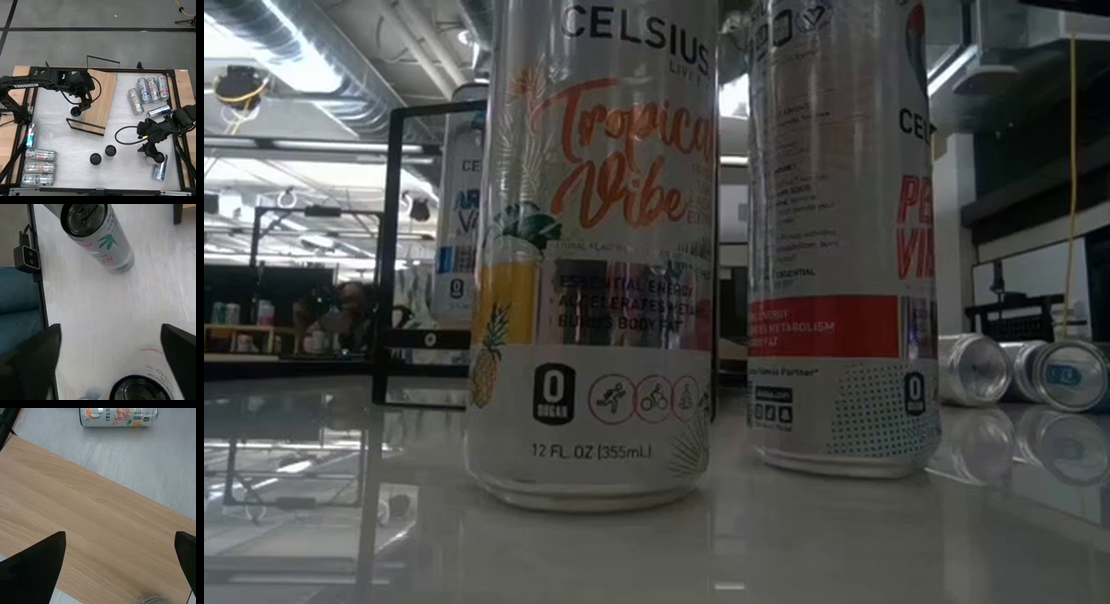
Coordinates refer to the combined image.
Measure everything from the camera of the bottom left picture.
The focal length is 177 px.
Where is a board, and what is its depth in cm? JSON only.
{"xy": [90, 511], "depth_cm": 29.7}
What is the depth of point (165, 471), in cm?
36.2
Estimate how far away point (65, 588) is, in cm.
26.2
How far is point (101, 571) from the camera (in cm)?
27.0
